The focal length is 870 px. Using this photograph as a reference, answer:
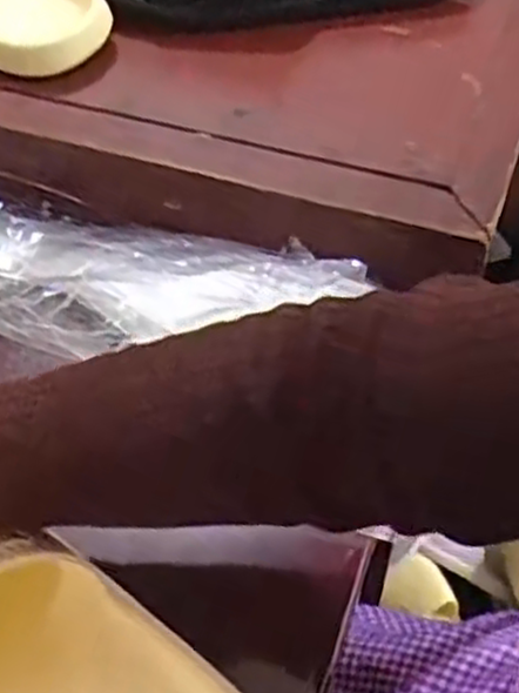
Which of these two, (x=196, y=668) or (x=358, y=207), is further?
(x=358, y=207)

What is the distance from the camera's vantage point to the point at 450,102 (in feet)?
2.096

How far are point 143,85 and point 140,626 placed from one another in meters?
0.338

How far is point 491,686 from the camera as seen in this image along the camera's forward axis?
1.749 feet

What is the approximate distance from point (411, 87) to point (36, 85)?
10.42 inches

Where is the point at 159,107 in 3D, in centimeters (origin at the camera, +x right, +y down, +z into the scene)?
(-6.3, -14.9, 53.8)

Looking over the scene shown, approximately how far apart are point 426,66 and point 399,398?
369mm

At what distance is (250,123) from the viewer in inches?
20.58

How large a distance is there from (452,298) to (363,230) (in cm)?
19.1

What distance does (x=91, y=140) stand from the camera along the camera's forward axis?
51.8 cm

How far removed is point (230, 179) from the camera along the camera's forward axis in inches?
19.52

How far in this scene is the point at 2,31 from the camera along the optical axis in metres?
0.573

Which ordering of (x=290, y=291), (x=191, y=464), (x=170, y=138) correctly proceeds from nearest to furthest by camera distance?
(x=191, y=464)
(x=290, y=291)
(x=170, y=138)

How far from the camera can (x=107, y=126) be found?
1.731 feet

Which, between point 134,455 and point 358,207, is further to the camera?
point 358,207

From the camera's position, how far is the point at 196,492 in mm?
355

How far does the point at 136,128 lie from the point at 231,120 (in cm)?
5.8

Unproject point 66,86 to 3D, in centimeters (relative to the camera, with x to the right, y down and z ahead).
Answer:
(-12.5, -16.8, 55.6)

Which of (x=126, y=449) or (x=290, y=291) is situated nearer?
(x=126, y=449)

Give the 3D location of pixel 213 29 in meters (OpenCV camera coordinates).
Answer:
(-0.033, -0.223, 0.608)

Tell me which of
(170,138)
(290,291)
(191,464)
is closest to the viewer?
(191,464)

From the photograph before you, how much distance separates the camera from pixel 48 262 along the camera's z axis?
530 mm

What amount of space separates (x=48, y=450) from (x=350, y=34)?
1.246 ft
